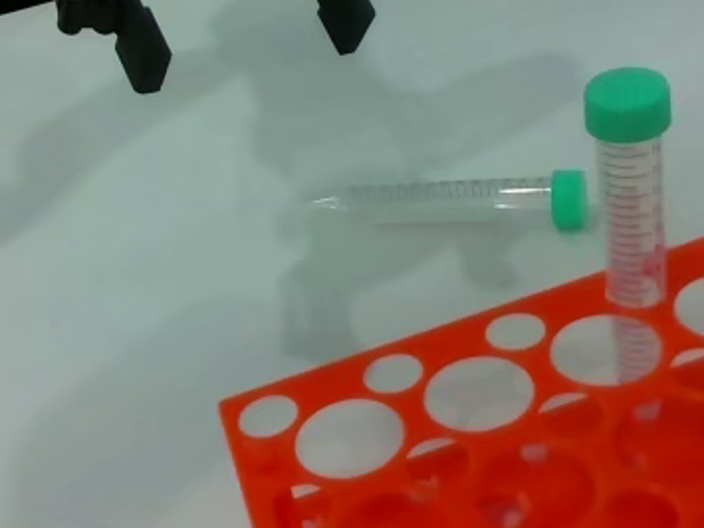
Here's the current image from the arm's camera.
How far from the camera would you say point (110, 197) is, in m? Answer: 0.561
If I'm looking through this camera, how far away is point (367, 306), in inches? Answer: 18.2
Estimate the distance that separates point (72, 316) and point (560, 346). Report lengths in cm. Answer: 21.0
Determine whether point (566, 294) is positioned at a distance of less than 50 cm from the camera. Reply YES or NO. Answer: YES
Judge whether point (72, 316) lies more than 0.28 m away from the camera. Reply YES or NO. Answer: YES
